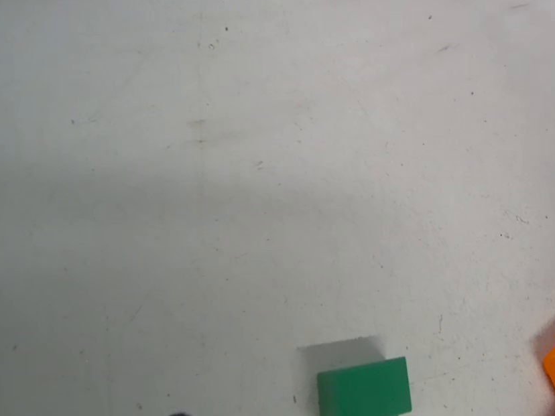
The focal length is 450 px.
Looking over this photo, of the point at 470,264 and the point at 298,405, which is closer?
the point at 298,405

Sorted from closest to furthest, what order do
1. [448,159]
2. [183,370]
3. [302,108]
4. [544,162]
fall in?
[183,370] < [302,108] < [448,159] < [544,162]

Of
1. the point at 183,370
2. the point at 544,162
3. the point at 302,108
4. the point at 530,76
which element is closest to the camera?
the point at 183,370

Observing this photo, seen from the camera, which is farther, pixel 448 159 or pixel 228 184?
pixel 448 159

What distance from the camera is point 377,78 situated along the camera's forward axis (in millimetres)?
235

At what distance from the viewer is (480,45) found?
27.8cm

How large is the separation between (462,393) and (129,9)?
0.673 feet

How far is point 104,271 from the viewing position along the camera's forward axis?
0.168 meters

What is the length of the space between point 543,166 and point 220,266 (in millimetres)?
216

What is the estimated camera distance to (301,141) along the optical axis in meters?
0.207

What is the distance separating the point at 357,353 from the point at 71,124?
12.8 cm

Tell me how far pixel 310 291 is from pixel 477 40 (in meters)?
0.205

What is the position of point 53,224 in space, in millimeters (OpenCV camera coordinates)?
(-64, 4, 168)

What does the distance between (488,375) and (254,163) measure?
0.143m

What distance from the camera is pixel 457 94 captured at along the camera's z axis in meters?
0.255

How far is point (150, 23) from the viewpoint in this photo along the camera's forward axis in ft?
0.656

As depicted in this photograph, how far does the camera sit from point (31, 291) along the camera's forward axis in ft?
0.529

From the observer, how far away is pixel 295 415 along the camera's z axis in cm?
17.3

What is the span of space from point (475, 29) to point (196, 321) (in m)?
0.246

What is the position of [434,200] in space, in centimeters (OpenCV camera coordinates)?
(8.1, -0.3, 22.4)

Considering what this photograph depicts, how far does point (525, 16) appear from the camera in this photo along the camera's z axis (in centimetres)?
31.4

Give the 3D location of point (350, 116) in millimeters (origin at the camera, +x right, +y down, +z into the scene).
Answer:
(37, -42, 221)
